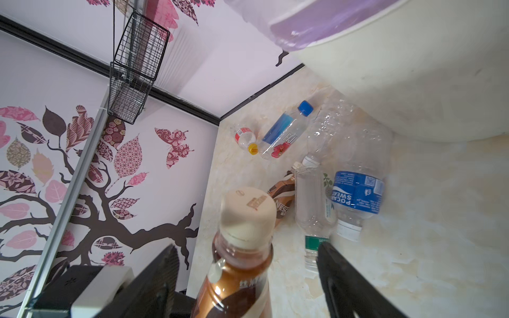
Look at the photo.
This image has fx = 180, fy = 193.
If the blue-labelled bottle at column 292, row 123 is your reference, is the brown bottle at column 234, row 295 up or down in this image? Answer in JSON. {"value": "down"}
Is the blue-labelled bottle at column 292, row 123 a place that the brown bottle at column 234, row 295 reaches by moving closer to the camera or farther from the camera? Answer in JSON. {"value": "farther"}
Given a maximum jaw aperture of 10 centimetres, is the blue-labelled bottle at column 292, row 123 too wide to be grasped between the jaws? Answer in JSON. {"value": false}
